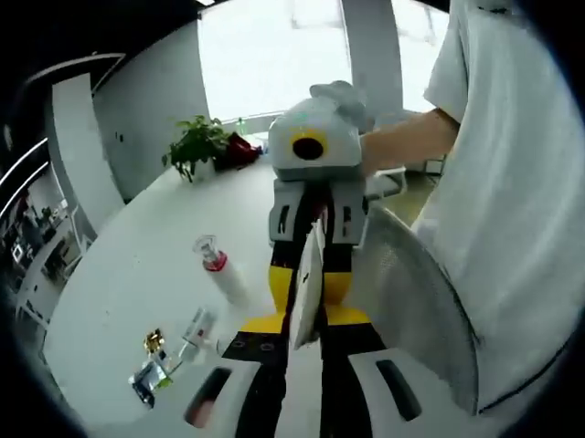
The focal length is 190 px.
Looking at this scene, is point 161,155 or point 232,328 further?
point 161,155

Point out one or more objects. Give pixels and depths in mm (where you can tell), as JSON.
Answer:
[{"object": "red-capped bottle", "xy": [219, 272], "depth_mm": 294}, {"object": "white table", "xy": [137, 283], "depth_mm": 412}, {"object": "small clear bottle", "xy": [196, 328]}]

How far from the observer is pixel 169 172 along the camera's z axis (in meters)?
1.249

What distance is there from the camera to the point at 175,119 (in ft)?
6.621

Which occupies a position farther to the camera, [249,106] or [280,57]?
[249,106]

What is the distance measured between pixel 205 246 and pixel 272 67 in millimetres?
2362

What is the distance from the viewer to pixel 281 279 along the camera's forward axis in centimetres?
14.7

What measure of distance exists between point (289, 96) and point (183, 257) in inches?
87.12

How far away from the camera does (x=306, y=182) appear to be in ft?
0.589

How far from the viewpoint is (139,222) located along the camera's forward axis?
2.277ft

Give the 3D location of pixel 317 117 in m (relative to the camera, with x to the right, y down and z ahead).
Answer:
(0.015, -0.072, 0.124)

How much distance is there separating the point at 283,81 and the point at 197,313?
7.882ft

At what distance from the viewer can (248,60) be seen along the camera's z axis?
1684mm

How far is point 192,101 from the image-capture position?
1915mm

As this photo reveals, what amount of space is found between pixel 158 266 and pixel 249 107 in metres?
2.240

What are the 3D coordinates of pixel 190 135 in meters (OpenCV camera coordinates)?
(-0.533, -0.422, 0.808)

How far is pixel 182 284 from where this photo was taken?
41.3 cm

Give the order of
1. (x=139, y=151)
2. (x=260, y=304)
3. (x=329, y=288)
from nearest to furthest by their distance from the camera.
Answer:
(x=329, y=288) < (x=260, y=304) < (x=139, y=151)
